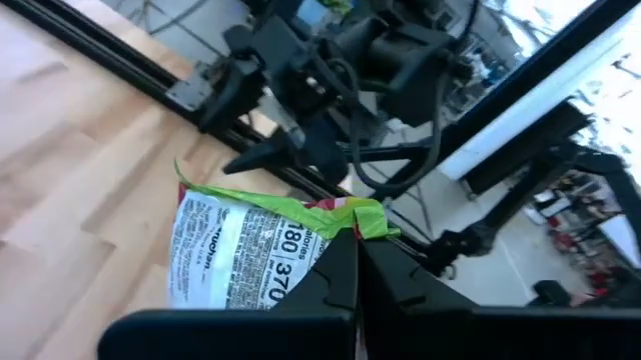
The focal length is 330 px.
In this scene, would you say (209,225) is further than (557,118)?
No

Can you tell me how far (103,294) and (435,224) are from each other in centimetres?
310.2

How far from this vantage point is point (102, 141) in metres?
0.440

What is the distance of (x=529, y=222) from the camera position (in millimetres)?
5079

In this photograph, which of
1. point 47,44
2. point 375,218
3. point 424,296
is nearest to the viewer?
point 424,296

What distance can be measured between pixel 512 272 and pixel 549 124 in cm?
168.6

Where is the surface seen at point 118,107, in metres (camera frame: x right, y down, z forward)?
(-0.316, -0.117, 0.497)

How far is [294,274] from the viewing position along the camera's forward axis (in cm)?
10.7

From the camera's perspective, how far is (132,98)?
0.528 m

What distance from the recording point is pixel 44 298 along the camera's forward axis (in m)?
0.296

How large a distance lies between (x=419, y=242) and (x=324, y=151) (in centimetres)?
59.3

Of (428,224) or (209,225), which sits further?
(428,224)

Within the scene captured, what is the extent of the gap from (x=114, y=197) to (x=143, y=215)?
4.0 cm

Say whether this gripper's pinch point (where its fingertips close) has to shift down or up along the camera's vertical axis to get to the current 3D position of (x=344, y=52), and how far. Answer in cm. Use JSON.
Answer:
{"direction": "up", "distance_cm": 14.1}

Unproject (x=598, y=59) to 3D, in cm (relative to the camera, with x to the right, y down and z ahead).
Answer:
(285.1, -128.2, 332.7)

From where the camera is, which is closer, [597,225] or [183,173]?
[183,173]

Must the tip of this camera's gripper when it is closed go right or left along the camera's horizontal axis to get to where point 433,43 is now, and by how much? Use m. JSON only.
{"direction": "right", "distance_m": 0.080}

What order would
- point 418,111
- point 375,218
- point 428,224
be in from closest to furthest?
point 375,218 < point 418,111 < point 428,224

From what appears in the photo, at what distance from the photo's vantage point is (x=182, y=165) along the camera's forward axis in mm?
507

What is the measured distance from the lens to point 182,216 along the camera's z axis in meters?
0.128

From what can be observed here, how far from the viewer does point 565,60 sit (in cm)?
48.1

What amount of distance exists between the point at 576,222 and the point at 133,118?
5.481 meters

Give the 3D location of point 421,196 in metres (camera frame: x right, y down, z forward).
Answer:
(1.003, 0.139, 3.328)

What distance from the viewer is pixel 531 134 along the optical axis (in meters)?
3.691

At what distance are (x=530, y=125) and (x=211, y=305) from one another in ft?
14.468

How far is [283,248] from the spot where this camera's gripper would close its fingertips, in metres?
0.024

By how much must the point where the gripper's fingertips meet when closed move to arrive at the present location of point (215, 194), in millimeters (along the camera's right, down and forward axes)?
(-52, -15, 17)
